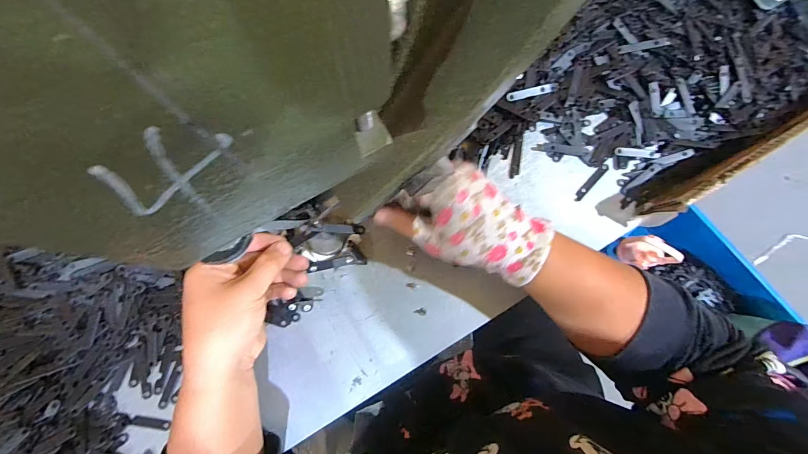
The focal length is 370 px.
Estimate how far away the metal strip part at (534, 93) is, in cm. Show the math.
Opposite edges: (505, 98), (557, 86)
True size: about 5.7 cm
Apparent size = sqrt((557 - 505)^2 + (98 - 86)^2) = 53 px
Depth = focal length * true size / apparent size = 370 * 5.7 / 53 = 39.8 cm
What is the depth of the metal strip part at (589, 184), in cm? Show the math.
Opposite edges: (607, 164), (574, 200)
True size: about 5.2 cm
Apparent size = sqrt((607 - 574)^2 + (200 - 164)^2) = 49 px
Depth = focal length * true size / apparent size = 370 * 5.2 / 49 = 39.3 cm
